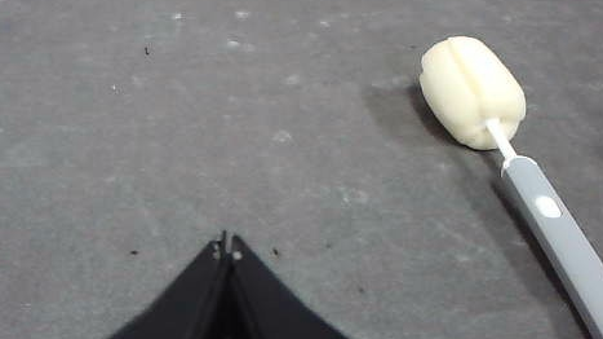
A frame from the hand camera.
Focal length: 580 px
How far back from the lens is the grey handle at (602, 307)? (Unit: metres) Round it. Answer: 0.25 m
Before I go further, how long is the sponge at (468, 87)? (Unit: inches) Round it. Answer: 3 in
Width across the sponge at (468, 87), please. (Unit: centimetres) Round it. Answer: 5 cm
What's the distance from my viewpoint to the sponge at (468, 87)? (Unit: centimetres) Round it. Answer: 36 cm
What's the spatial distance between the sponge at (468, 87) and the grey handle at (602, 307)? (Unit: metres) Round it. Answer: 0.15 m
